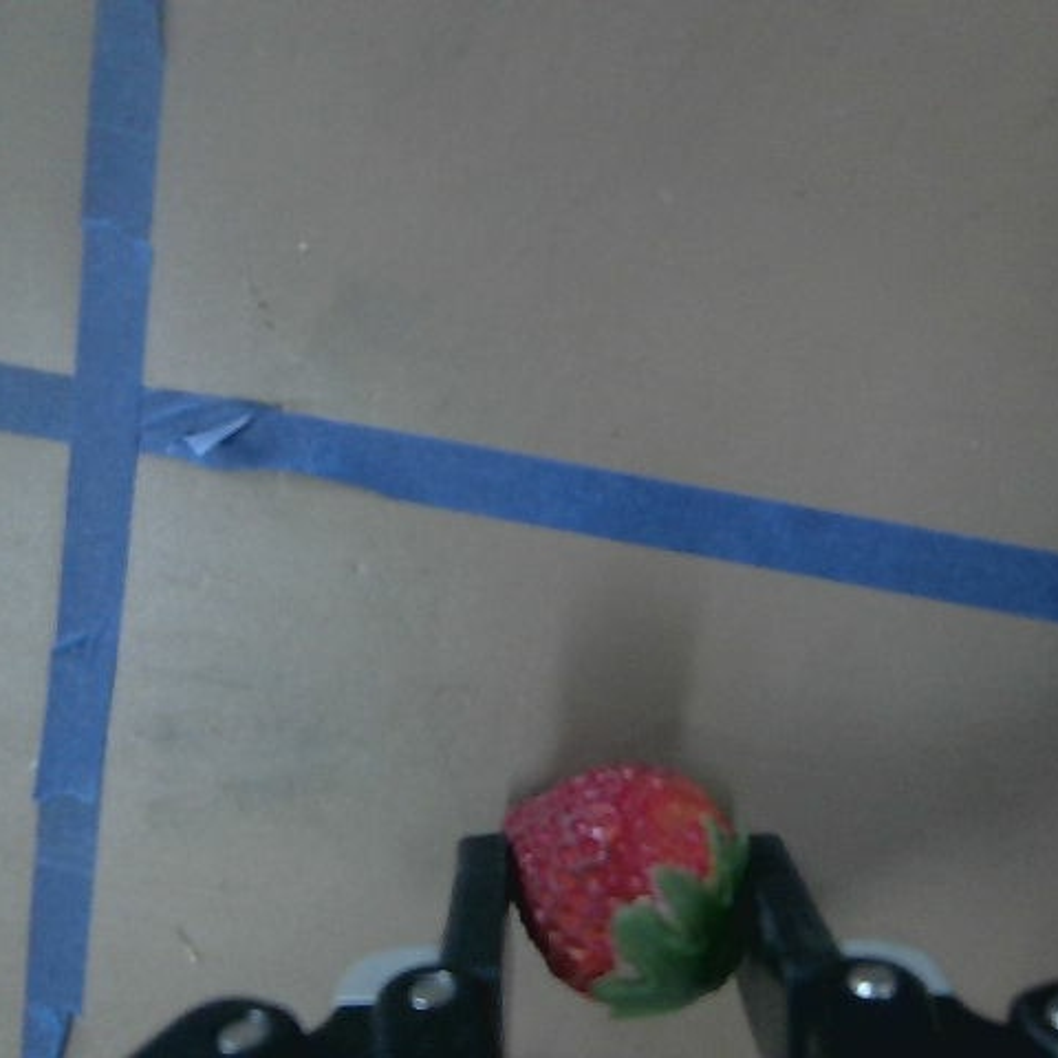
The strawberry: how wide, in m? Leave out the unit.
0.03
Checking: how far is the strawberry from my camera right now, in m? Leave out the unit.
0.14
